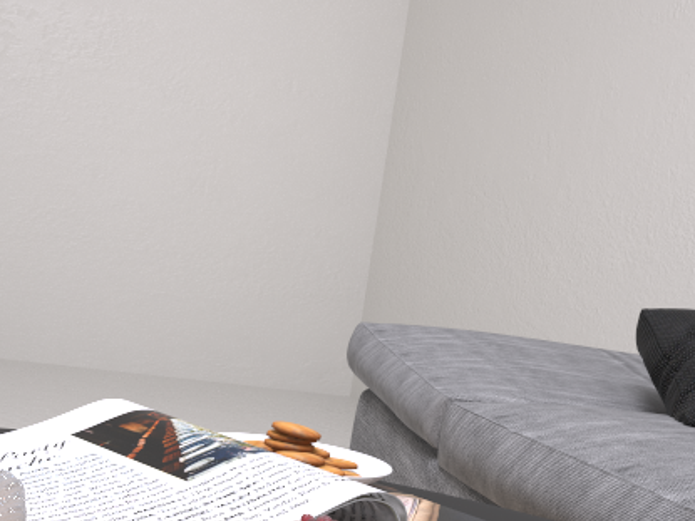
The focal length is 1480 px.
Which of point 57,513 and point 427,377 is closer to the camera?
point 57,513

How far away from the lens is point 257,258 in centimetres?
573

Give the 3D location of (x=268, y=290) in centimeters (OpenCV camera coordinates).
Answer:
(-30, 11, 575)

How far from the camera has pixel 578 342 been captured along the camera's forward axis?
4.15 m

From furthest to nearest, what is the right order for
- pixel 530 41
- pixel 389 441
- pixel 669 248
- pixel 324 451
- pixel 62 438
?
pixel 530 41
pixel 669 248
pixel 389 441
pixel 324 451
pixel 62 438

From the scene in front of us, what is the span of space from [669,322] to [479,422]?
0.37 metres

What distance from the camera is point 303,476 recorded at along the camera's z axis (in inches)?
36.3

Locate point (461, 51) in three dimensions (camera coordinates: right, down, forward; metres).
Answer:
(0.41, -0.75, 5.26)

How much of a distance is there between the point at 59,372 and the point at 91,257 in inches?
18.7

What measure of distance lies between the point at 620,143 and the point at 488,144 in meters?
0.91

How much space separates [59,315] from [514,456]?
3.92 meters

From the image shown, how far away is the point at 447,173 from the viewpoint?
5.23 metres

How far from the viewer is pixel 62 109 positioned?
5.46 metres

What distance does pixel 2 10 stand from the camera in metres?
5.37

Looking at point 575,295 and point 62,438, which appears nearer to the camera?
point 62,438

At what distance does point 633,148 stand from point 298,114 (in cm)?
202

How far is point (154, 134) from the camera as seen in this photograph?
5571 mm

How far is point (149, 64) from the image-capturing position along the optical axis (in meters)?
5.55

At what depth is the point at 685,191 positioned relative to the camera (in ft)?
12.2

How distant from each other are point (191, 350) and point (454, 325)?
118cm

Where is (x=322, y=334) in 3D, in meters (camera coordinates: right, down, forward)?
(-0.10, 0.29, 5.83)

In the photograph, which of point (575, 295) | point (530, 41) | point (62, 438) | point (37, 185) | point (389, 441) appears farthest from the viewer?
point (37, 185)

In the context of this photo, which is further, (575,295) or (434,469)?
(575,295)
